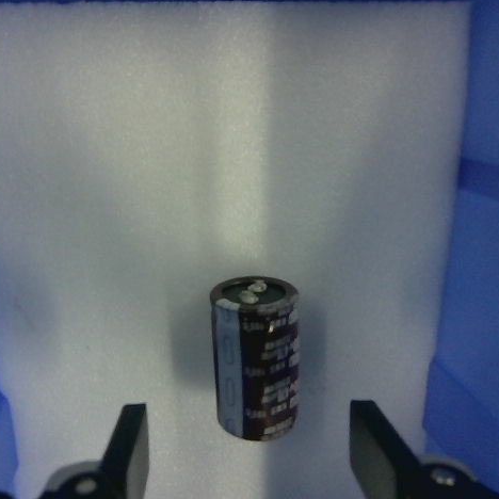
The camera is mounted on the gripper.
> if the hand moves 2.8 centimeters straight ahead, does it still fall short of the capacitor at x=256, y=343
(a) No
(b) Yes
a
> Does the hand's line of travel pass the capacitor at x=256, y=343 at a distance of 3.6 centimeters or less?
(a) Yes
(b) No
a
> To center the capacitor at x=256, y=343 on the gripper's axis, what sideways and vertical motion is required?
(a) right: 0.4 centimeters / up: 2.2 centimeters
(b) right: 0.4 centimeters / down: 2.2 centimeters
a
